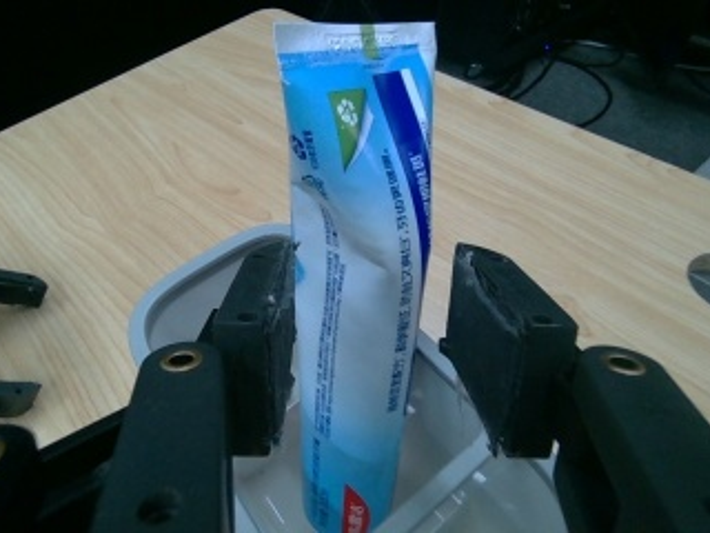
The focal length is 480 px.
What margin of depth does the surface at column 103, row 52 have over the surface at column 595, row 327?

By about 38.3 centimeters.

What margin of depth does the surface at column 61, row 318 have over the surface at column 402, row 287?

By about 17.9 centimeters.

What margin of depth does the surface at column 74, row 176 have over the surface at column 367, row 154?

By about 28.2 centimeters.

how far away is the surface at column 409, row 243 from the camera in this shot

About 11.9 centimeters.

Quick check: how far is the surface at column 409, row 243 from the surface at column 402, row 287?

Looks like 1.2 centimeters.

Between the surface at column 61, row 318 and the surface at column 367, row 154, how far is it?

Around 27.9 centimeters.

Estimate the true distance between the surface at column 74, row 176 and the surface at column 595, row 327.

Around 40.2 centimeters, point to point.

